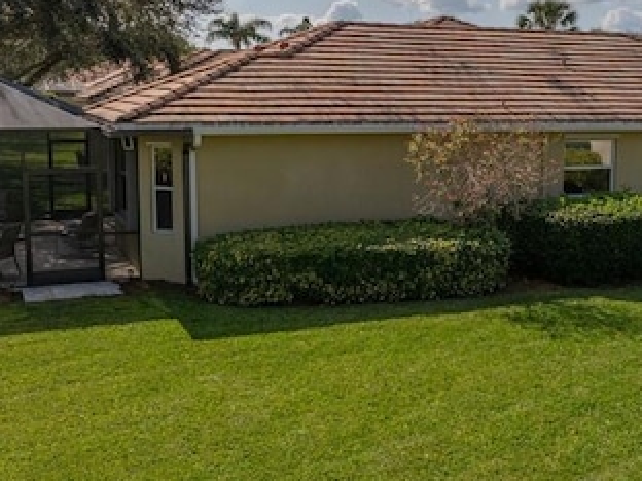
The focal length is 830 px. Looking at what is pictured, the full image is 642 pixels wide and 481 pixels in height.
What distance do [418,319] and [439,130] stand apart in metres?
4.08

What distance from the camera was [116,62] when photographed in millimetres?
23279

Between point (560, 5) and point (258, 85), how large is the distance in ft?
91.9

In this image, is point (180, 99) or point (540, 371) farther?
point (180, 99)

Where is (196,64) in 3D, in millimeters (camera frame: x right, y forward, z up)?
(-2740, 19433, 3967)

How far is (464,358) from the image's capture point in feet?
32.6

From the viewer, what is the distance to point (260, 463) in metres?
7.32

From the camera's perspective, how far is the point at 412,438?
7700mm

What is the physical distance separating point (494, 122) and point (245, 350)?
6947 millimetres

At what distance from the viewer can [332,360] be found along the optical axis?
1000 centimetres

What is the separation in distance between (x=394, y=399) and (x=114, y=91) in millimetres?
14669

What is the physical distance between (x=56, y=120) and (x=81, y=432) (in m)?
7.40

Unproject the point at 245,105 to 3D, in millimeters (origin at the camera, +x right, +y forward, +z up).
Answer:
(-1204, 14150, 2233)

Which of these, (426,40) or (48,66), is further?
(48,66)

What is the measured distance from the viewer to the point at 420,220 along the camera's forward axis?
14475mm

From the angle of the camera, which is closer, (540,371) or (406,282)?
(540,371)

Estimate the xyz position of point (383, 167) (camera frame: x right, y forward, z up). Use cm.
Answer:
(115, 1505, 132)

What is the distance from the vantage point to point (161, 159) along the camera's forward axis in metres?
14.6

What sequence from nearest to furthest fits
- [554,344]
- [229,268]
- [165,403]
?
1. [165,403]
2. [554,344]
3. [229,268]

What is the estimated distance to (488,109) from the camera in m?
15.5

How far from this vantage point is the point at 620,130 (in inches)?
619

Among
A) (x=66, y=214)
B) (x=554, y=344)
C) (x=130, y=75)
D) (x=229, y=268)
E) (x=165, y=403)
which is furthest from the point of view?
(x=130, y=75)

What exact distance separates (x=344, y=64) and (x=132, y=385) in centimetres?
922
